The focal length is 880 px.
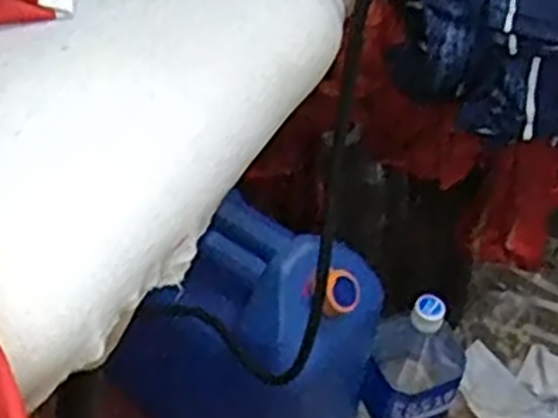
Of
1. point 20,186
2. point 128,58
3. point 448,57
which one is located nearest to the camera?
point 20,186

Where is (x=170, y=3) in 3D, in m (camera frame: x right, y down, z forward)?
(-0.054, -0.103, 0.443)

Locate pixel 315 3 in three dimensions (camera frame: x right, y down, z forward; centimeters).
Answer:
(1.9, -11.0, 47.2)

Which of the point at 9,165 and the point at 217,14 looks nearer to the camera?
the point at 9,165

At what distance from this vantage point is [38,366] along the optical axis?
0.35m

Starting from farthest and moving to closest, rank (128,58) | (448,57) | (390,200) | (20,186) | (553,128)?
(390,200) > (553,128) > (448,57) > (128,58) > (20,186)

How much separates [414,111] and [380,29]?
0.09 m

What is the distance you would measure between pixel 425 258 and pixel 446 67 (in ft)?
1.27

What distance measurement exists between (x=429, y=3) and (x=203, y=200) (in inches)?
17.13

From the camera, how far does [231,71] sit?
431 mm

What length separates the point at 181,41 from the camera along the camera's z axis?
1.407ft

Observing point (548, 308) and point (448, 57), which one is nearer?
point (448, 57)

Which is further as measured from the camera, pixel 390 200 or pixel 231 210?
pixel 390 200

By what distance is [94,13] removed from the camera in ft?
1.42

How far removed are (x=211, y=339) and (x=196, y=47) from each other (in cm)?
39.0

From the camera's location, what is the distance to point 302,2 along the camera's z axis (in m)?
0.47

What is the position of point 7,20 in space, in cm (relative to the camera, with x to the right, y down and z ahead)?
(-13.1, -9.1, 42.7)

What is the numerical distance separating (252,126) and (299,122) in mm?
577

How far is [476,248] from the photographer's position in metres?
1.02

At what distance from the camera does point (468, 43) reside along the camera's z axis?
0.76 meters

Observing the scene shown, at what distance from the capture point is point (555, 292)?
1281mm

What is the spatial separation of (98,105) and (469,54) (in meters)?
0.45

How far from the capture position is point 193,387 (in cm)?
86.4
